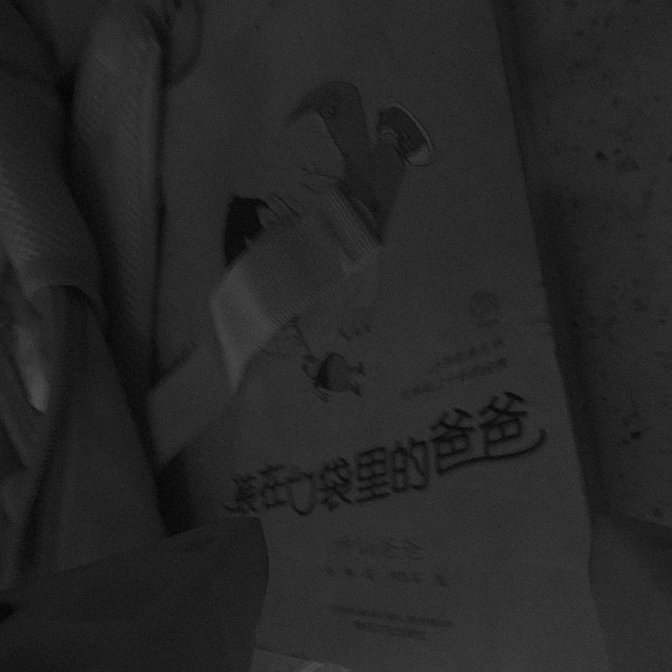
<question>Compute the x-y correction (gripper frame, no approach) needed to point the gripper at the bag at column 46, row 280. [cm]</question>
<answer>About 13.6 centimeters left and 0.6 centimeters up.</answer>
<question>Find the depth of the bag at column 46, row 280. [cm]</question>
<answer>Its depth is about 19.5 centimeters.</answer>
